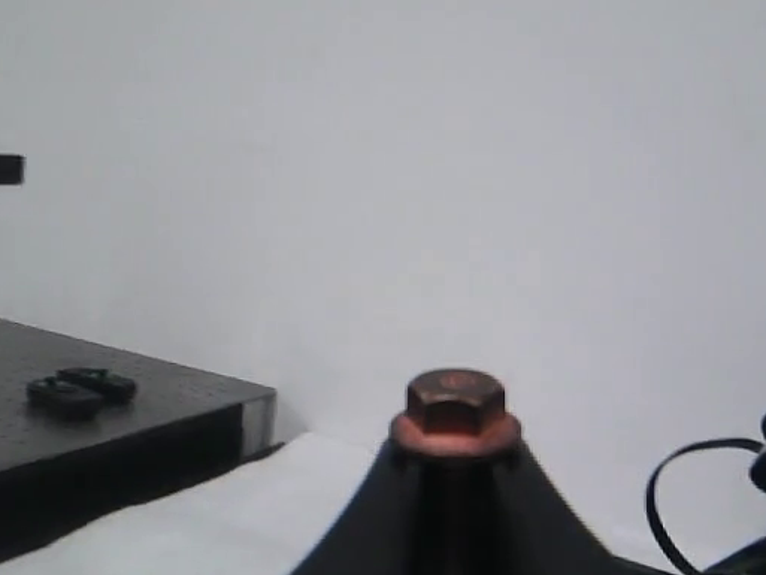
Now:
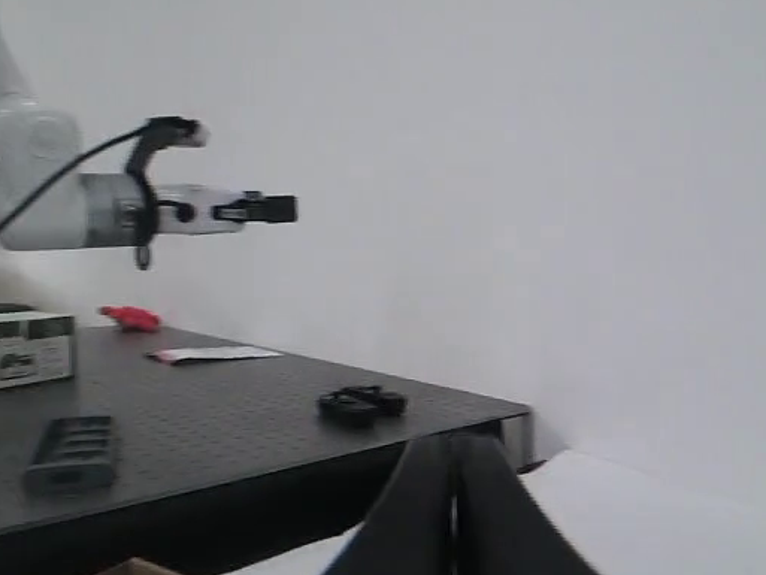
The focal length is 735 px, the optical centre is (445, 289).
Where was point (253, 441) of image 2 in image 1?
out of view
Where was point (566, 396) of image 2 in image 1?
[311, 380]
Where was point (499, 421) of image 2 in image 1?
[240, 406]
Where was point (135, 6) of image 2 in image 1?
out of view
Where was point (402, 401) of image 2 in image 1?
[132, 386]
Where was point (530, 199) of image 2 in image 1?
[286, 178]
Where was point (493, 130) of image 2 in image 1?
[249, 100]
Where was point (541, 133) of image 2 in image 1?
[301, 112]
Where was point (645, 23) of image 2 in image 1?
[411, 20]
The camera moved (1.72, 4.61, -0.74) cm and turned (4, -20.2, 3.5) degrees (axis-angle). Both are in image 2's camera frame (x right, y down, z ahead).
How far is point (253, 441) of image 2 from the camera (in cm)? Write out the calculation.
Same point in image 1: out of view, so can't triangulate
Depth ≈ 78.0 cm
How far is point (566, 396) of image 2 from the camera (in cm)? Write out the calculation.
Same point in image 1: (311, 380)
Lens distortion: small
Corrected for the turn = (311, 380) rotated by (-4, 20.2, -3.5) degrees = (580, 433)
Parallax in y = 433 - 396 = 37 px
Pixels from centre = 433 - 289 = 144 px
Depth = (focal length * move down - pixels from centre * move ahead) / parallax = (735 * 4.61 - 144 * (-0.74)) / 37 = (3388.35 - (-106.56)) / 37 = 3494.91 / 37 = 94.5 cm
